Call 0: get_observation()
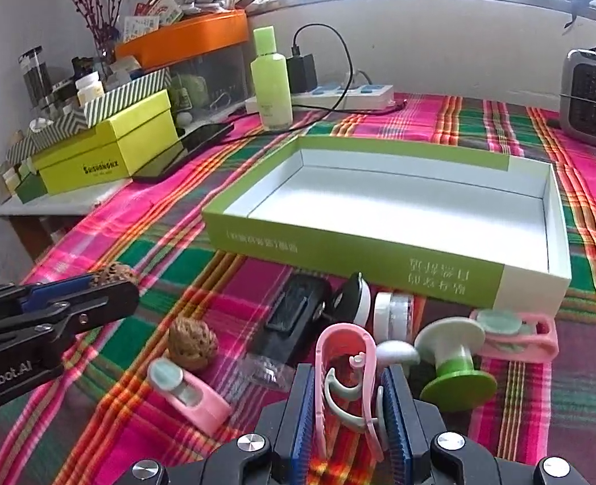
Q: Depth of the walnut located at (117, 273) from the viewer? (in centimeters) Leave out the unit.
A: 17.4
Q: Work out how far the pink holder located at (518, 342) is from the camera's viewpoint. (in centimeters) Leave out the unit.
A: 13.6
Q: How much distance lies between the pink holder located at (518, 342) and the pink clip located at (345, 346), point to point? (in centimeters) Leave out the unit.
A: 8.8
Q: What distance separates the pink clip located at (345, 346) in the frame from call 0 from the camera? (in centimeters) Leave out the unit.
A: 12.2
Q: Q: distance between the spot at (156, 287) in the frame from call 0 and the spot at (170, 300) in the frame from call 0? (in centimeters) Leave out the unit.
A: 2.4
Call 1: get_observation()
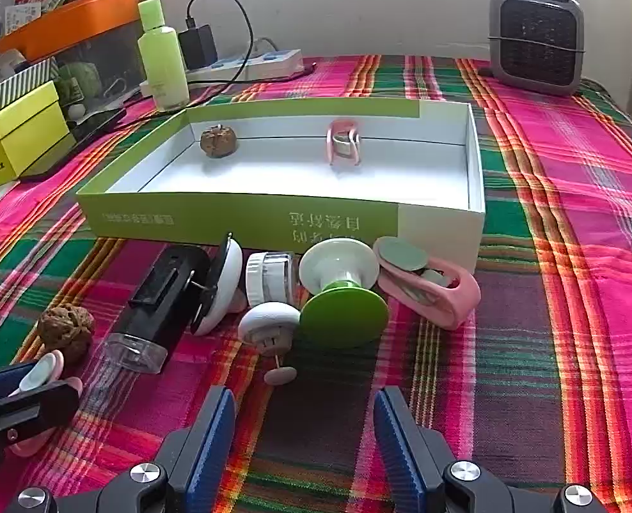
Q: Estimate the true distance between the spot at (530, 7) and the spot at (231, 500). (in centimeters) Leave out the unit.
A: 51.7
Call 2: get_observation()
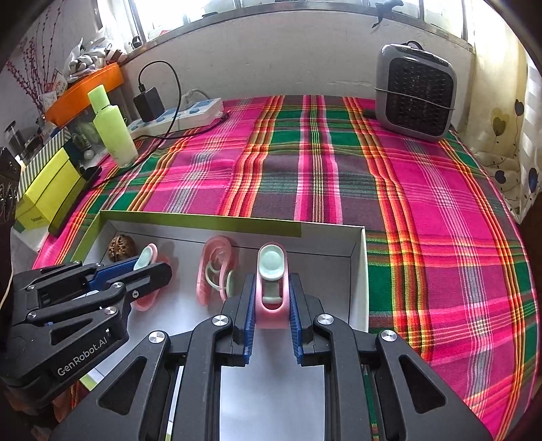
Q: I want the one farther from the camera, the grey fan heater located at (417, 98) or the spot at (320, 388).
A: grey fan heater located at (417, 98)
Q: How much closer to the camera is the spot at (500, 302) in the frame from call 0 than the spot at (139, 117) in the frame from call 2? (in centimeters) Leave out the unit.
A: 33.5
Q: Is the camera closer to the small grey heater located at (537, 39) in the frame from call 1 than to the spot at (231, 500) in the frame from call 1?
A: No
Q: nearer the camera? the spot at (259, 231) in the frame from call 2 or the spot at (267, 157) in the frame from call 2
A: spot at (259, 231) in the frame from call 2
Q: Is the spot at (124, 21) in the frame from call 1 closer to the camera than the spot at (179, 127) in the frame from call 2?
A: No
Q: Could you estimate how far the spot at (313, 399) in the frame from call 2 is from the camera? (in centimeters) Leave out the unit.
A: 8.8
